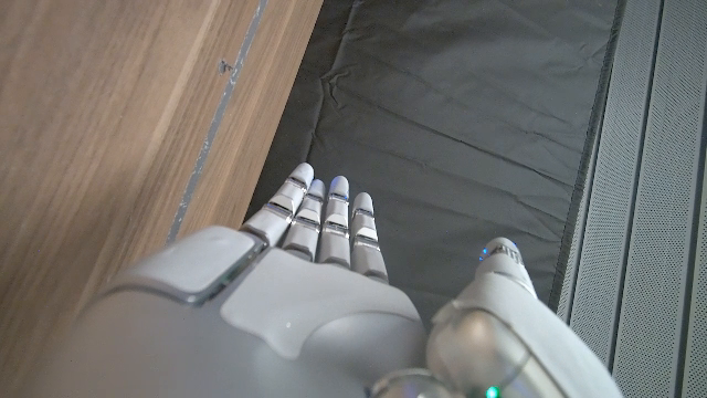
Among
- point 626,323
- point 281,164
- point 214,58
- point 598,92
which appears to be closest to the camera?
point 214,58

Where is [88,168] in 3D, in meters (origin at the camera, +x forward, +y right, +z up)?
(0.153, -0.167, 0.022)

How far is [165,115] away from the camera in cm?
20.2

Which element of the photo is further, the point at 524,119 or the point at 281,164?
the point at 524,119

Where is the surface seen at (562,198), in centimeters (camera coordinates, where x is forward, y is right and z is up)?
(70.2, 58.6, 2.5)

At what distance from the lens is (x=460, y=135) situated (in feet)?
2.117

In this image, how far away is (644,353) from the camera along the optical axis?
3.441ft

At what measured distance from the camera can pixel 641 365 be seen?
104.7cm

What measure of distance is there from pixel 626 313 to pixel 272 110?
155.8cm

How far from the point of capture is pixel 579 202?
71.0 centimetres

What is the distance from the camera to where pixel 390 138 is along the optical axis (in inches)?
23.96

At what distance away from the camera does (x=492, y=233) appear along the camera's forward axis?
0.655 m

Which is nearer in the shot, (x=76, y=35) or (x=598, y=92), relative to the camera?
(x=76, y=35)

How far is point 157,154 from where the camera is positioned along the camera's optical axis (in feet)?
0.682

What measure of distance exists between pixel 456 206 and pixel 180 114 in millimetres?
594

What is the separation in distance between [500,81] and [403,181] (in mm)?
386

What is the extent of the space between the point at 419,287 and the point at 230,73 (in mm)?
554

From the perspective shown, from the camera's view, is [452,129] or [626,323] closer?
[452,129]

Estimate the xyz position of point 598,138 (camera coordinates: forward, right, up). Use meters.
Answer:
(1.253, 1.227, 0.325)

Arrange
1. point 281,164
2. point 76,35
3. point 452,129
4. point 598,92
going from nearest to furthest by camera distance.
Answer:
point 76,35 < point 281,164 < point 452,129 < point 598,92

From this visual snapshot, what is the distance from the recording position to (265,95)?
16.33 inches

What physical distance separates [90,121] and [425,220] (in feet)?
1.917

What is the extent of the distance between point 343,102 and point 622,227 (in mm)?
1363
